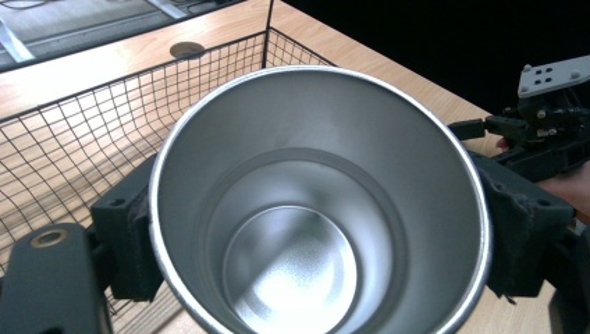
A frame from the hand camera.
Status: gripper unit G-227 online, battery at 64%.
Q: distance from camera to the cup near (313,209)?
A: About 10.8 cm.
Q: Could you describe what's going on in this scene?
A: A shiny metal cup fills the middle of the view, seen from above with dark gripper parts on either side of it. Behind it are a black wire basket and a light wooden surface. On the right there is another dark mechanical part with a light plate full of holes, and a bit of a person's hand seems to be visible near it.
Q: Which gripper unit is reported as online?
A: The gripper unit reported as online is G-227.
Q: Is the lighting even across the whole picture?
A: No, the wooden surface is fairly well lit while the upper right background is almost completely black.
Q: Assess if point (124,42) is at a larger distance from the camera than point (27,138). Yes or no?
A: Yes.
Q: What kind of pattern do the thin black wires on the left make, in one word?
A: Grid
